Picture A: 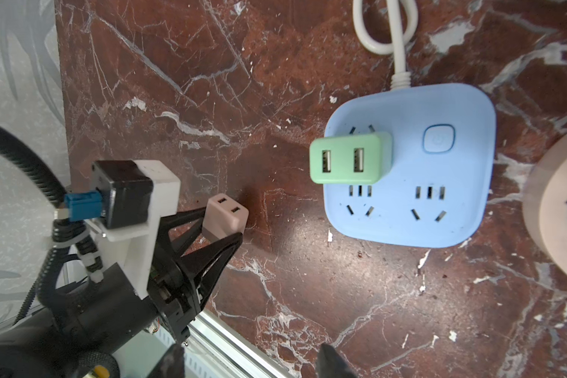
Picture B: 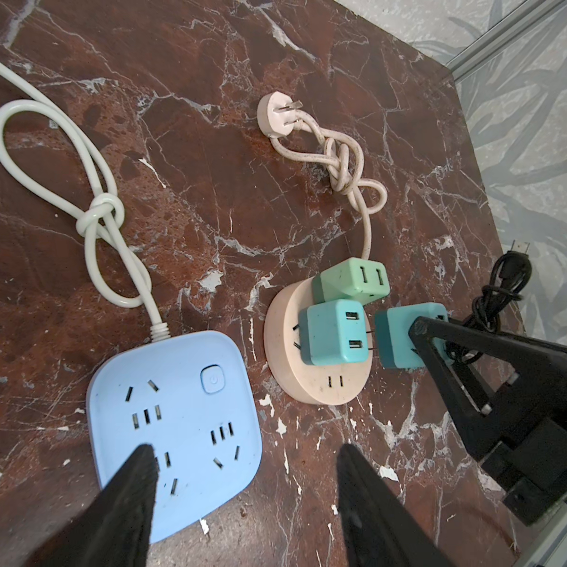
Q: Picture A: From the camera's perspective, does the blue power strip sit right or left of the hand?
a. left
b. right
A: b
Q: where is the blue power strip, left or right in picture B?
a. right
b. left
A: b
